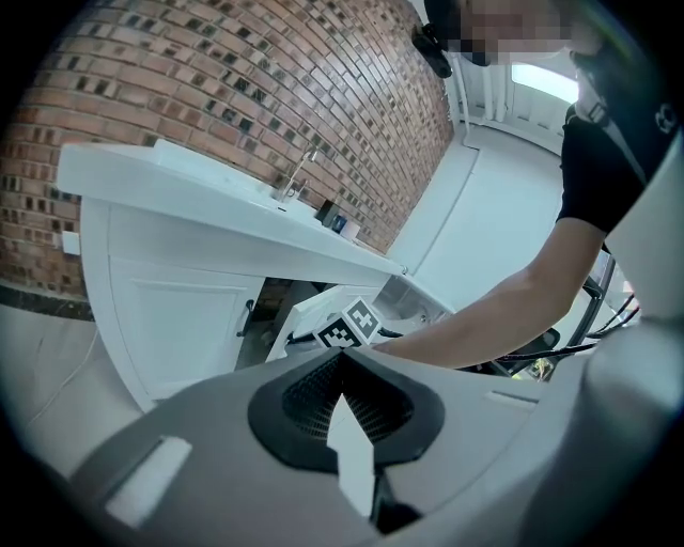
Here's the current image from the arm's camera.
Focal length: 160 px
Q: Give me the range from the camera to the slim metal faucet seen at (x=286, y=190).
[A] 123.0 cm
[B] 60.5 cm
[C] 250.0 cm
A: [B] 60.5 cm
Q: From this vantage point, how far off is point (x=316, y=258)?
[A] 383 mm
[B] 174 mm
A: [A] 383 mm
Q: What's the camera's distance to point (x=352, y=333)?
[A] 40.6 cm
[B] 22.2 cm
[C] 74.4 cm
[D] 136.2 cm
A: [B] 22.2 cm
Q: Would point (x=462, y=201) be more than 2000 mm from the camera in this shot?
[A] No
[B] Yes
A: [A] No
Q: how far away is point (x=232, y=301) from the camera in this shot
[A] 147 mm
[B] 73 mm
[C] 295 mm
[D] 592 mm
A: [C] 295 mm
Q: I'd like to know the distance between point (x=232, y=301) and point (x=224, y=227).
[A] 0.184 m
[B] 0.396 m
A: [A] 0.184 m
